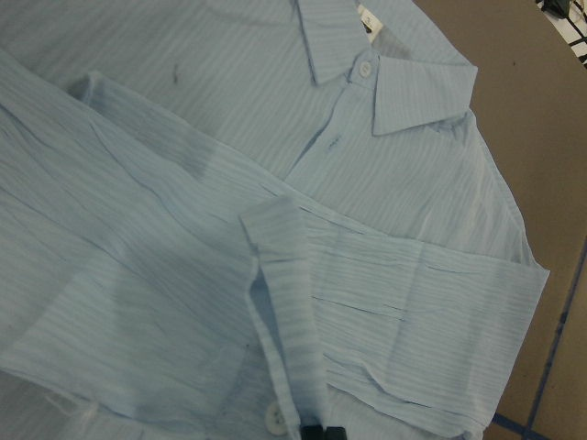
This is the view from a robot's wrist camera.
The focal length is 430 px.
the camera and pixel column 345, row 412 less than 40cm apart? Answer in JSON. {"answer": true}
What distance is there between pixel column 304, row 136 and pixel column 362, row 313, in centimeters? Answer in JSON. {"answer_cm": 14.5}
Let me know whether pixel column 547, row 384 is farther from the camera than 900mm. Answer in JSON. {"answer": false}
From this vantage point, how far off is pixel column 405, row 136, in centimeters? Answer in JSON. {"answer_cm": 35.6}
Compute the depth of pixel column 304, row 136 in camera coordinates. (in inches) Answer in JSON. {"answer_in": 12.2}
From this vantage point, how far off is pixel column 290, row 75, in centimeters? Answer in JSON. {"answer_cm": 30.4}
